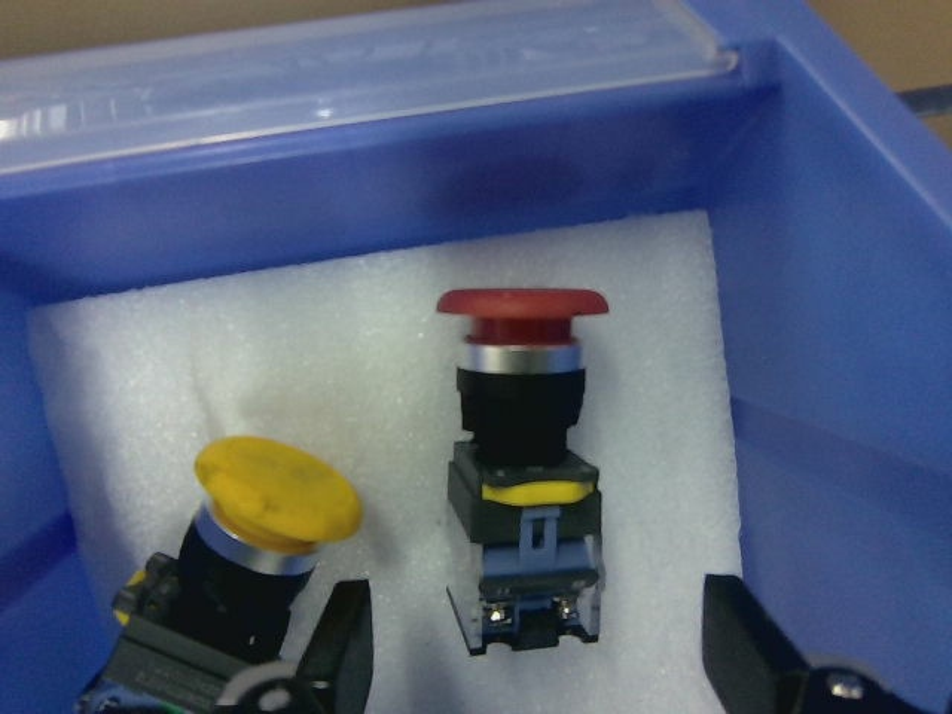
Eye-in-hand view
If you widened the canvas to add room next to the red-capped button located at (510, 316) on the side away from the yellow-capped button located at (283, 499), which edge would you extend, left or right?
right
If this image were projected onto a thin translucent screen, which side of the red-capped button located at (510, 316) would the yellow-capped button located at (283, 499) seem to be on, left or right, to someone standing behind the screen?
right
